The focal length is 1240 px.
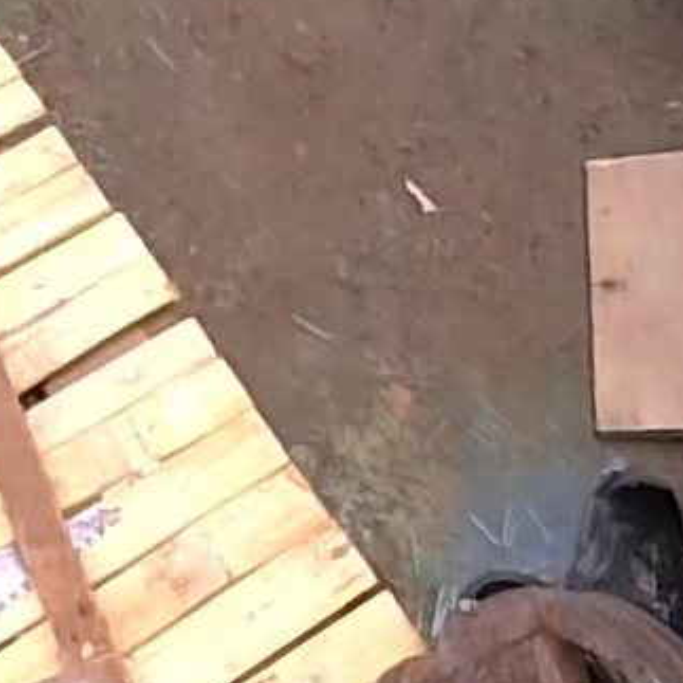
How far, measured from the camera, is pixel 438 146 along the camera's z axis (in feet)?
3.502

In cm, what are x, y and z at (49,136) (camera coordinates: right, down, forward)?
(-14.6, -10.3, 61.0)

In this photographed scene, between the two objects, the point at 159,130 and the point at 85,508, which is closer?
the point at 85,508

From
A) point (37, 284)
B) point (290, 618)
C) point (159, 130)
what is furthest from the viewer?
point (159, 130)

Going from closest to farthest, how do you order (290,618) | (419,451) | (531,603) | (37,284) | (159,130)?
(531,603) → (290,618) → (37,284) → (419,451) → (159,130)

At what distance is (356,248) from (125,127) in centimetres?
23.2

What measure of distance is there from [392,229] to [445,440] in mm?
191

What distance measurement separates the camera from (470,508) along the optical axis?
0.951 metres

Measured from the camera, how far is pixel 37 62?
3.561 feet

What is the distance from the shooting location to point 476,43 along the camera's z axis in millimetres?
1119

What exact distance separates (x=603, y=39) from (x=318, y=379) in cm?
42.1

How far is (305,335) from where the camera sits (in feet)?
3.318

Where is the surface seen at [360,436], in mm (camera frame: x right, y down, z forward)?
(15, 74, 976)

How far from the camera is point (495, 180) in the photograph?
1058 mm

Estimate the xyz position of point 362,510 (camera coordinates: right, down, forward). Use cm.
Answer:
(1.6, 12.9, 95.8)

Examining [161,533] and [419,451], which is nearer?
[161,533]

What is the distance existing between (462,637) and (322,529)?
11.9 cm

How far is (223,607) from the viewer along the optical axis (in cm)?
53.5

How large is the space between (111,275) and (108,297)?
0.036ft

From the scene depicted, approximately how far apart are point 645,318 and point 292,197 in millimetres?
309

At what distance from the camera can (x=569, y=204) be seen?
105.3 centimetres

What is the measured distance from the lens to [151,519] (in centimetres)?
54.6
